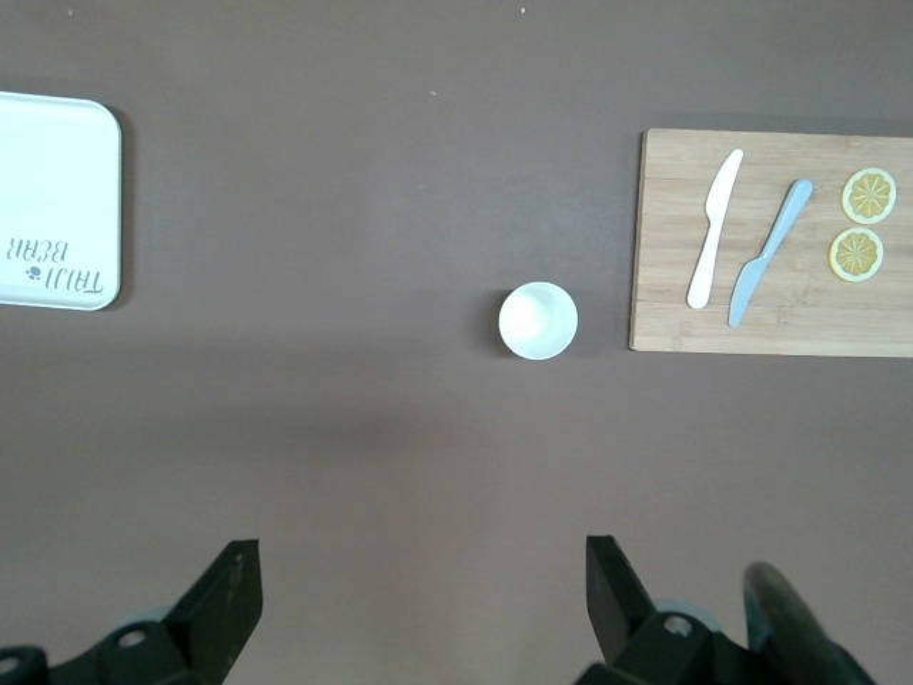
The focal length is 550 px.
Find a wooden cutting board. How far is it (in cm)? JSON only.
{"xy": [803, 310], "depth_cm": 61.1}
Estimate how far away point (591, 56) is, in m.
0.587
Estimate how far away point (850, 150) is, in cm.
59.1
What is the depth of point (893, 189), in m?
0.596
